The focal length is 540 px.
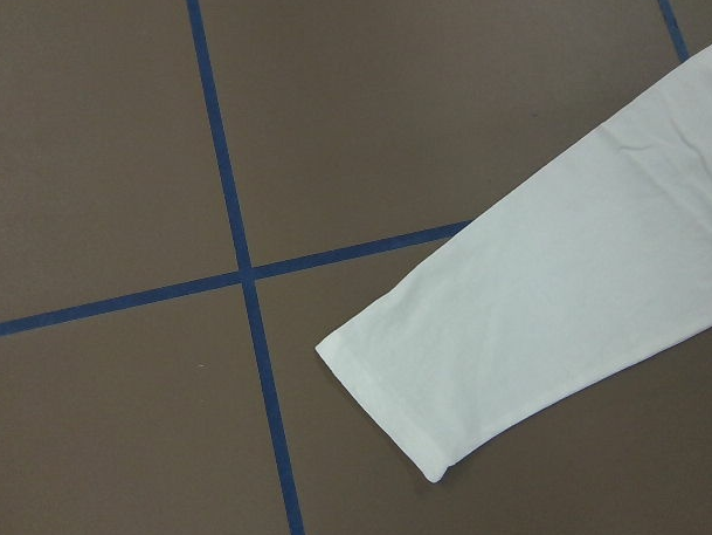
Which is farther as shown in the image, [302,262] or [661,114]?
[661,114]

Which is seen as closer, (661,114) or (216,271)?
(216,271)

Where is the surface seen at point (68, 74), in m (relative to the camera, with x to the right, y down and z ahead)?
(-0.234, -0.157, 0.444)

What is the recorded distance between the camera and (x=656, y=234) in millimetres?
429

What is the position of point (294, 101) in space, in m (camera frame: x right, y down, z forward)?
(-0.050, -0.135, 0.445)

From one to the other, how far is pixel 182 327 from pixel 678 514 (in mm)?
389

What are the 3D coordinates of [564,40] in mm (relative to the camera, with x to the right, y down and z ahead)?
(177, -193, 462)

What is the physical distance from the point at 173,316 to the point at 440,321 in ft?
0.658

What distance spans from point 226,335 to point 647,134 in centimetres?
37.5

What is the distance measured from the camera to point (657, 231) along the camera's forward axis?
42.9 centimetres

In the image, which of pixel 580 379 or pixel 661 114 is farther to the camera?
pixel 661 114

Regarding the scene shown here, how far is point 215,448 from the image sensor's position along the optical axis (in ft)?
1.284

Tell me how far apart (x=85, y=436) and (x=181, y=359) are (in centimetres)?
8.5

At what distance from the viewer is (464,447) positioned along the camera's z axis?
1.293 ft

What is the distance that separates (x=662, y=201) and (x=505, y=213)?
128mm

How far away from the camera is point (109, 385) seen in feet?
1.306

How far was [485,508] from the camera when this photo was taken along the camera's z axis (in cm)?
38.8

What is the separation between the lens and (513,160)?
1.445ft

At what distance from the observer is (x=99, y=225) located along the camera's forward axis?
42.1 centimetres

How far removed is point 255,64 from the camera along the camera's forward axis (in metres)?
0.450

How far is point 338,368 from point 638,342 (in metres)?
0.230
